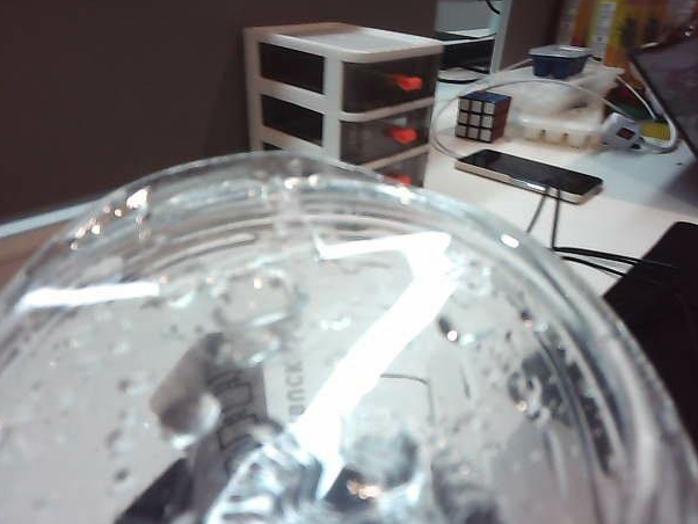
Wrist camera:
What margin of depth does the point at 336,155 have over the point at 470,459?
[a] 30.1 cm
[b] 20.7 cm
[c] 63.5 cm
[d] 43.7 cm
[a] 30.1 cm
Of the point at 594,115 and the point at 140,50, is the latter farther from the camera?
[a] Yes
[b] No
[b] No
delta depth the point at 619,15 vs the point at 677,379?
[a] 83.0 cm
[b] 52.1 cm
[b] 52.1 cm
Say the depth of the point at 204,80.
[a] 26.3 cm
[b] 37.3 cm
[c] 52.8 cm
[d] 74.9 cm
[c] 52.8 cm
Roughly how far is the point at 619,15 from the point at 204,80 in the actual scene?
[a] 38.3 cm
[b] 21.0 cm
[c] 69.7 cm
[c] 69.7 cm
